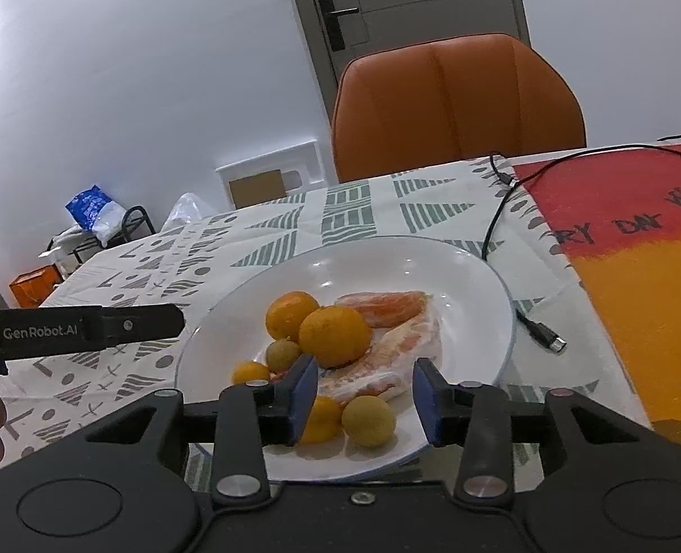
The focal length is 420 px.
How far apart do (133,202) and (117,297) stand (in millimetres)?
1704

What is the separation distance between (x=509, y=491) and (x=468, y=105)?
0.80 metres

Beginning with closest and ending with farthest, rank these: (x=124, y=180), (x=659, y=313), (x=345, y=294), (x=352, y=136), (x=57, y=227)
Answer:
(x=659, y=313), (x=345, y=294), (x=352, y=136), (x=124, y=180), (x=57, y=227)

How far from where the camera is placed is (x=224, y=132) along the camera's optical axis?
1.72 metres

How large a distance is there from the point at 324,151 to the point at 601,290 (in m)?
1.59

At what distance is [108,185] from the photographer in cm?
188.1

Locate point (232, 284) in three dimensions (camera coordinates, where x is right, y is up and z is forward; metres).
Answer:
(-0.105, -0.008, 0.401)

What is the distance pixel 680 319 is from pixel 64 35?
2.34 meters

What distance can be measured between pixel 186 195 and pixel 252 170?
0.32 m

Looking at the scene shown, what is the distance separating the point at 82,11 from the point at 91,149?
71.1 cm

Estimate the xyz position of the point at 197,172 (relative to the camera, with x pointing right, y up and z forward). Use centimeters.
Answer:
(-66.4, 47.7, 182.4)

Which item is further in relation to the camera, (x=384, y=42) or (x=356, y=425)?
(x=384, y=42)

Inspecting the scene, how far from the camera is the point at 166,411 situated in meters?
0.08

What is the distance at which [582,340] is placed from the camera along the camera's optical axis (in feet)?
0.70

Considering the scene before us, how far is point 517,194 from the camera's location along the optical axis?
0.39 m

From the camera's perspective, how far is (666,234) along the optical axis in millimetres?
286

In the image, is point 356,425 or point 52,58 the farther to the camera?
point 52,58

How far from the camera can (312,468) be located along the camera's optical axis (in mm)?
186

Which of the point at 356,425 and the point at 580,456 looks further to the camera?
the point at 356,425

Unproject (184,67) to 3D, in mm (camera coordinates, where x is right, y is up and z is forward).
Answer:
(-688, 896, 1565)

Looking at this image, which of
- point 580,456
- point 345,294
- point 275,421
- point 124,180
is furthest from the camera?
point 124,180

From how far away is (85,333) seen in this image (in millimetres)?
153

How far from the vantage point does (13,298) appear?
88.63 inches
